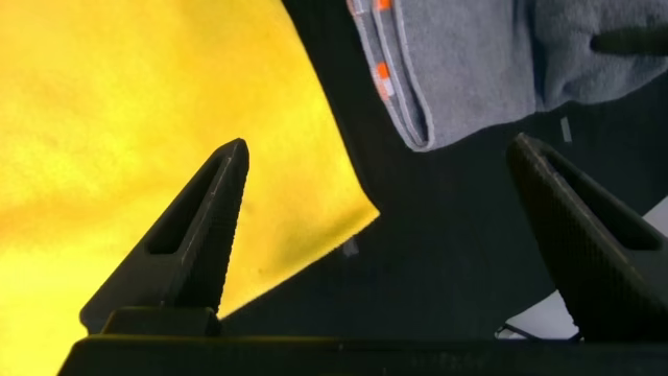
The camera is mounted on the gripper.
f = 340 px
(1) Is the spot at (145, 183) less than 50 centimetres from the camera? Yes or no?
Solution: yes
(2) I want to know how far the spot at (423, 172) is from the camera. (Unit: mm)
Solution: Looks like 322 millimetres.
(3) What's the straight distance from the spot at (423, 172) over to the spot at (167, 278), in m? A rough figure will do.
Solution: I get 0.28 metres.
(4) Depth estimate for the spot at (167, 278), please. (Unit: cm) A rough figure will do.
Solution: Close to 8 centimetres.
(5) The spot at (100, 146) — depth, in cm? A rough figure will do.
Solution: About 21 centimetres.
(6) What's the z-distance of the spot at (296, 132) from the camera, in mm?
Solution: 264 millimetres.
